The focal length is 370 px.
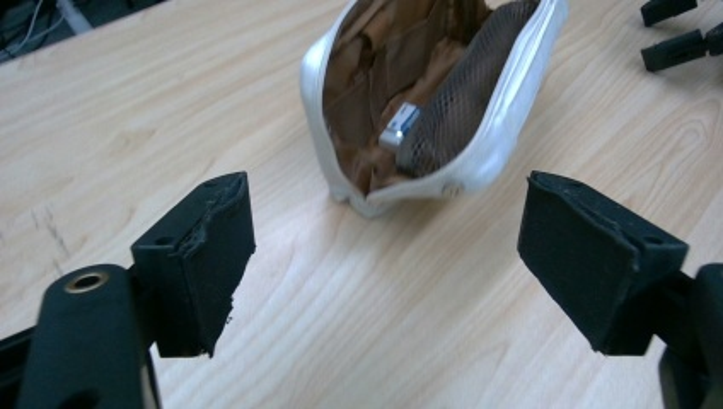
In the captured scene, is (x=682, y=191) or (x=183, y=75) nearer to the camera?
(x=682, y=191)

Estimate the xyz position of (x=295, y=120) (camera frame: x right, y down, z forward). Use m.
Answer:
(-0.054, -0.070, 0.304)

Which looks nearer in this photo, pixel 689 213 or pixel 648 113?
pixel 689 213

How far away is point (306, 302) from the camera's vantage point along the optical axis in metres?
0.218

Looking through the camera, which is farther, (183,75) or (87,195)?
(183,75)

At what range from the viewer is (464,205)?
0.255 metres

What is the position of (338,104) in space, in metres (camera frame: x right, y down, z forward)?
(-0.014, -0.060, 0.221)

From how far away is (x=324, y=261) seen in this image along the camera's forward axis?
233 mm

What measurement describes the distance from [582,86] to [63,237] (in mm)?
422

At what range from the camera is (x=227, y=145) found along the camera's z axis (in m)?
0.288

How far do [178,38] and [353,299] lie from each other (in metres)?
0.326

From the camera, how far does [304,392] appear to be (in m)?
0.192

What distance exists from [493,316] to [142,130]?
296 mm

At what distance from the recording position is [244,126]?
0.985 feet

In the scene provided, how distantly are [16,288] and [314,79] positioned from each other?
22.2 centimetres

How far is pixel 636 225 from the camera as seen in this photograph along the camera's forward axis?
0.073m

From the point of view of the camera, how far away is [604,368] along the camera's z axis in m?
0.197

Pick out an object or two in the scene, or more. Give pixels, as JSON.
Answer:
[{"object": "pouch", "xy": [432, 94]}]
